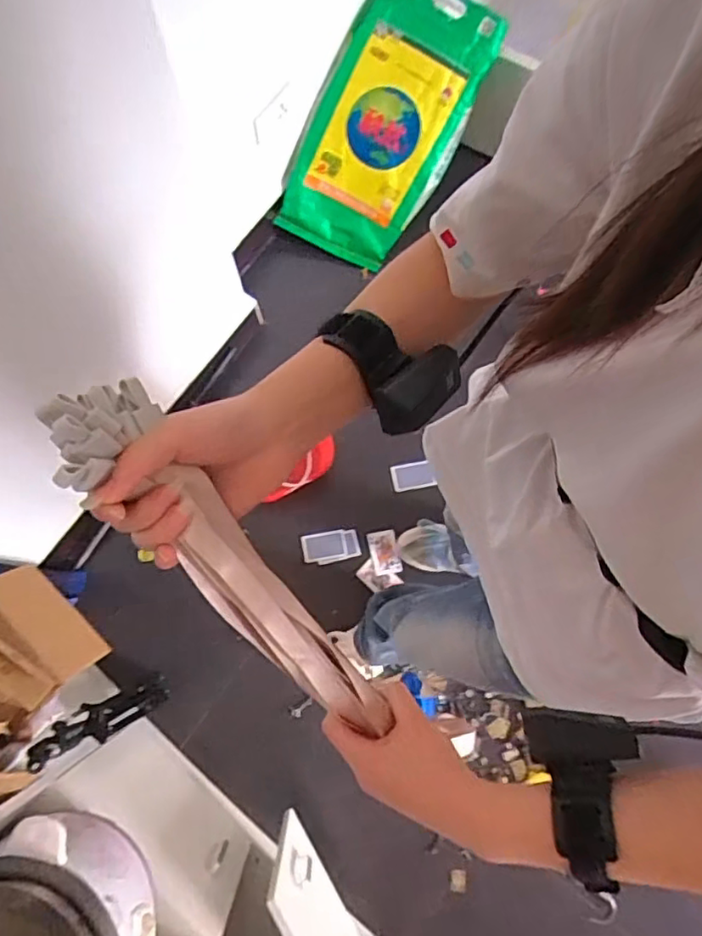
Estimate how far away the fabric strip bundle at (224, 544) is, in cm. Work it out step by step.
Endpoints: (97, 386), (367, 735)
True span ≈ 27.3 cm
Span in pixels = √((367 − 97)² + (735 − 386)²) = 441 px
Focal length ≈ 600 px
Depth = focal length × true span / span in pixels = 600 × 27.3 / 441 = 37.1 cm
